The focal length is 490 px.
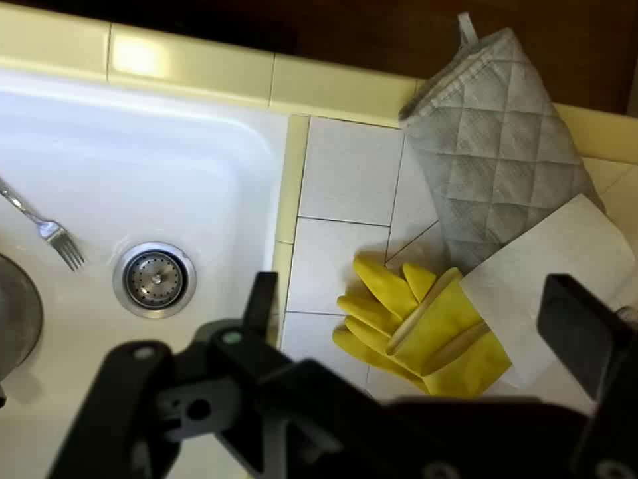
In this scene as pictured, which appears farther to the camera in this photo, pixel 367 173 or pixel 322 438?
pixel 367 173

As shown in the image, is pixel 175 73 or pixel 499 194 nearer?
pixel 175 73

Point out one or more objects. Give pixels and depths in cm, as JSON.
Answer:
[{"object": "fork", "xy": [6, 189], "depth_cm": 61.7}, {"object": "oven mitt", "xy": [499, 146], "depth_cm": 47.0}]

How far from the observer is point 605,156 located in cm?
51.4

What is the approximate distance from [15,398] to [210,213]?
0.371 meters

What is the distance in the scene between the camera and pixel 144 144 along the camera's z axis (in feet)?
2.060

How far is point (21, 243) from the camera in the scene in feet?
2.088

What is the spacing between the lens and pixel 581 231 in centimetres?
48.6

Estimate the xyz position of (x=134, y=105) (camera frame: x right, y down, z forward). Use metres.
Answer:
(-0.178, -0.130, 0.471)

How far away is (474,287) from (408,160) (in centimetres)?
14.2

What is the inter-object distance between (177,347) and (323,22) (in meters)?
0.949

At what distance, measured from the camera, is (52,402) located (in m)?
0.680

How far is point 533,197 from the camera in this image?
1.595 ft

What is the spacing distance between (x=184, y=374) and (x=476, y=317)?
0.435m

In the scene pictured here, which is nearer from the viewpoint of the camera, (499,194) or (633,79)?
(499,194)

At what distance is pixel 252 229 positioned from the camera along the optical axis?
1.908ft

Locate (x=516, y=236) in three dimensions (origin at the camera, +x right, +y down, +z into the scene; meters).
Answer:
(0.199, -0.003, 0.492)

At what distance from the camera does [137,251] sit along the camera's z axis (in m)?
0.656
